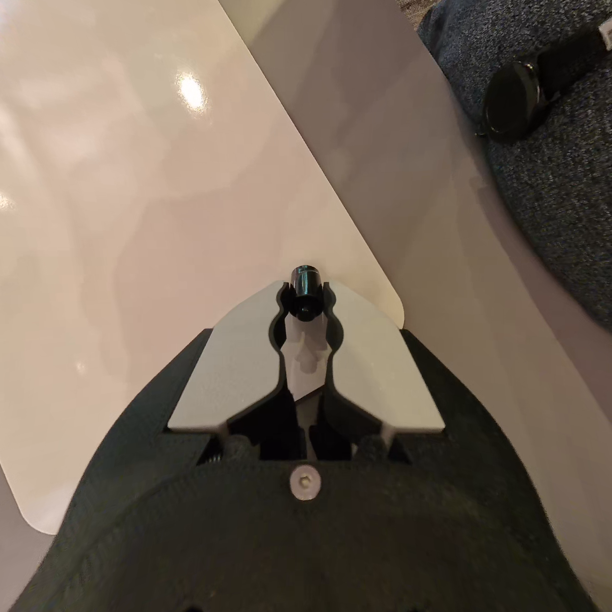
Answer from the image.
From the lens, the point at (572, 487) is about 13.9 cm away.
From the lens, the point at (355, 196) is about 15.7 cm away.
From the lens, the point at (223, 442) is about 6.3 cm away.
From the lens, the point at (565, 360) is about 14.7 cm away.
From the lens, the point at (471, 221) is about 15.6 cm away.
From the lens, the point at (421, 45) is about 16.8 cm away.
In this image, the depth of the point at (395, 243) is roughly 15.4 cm.
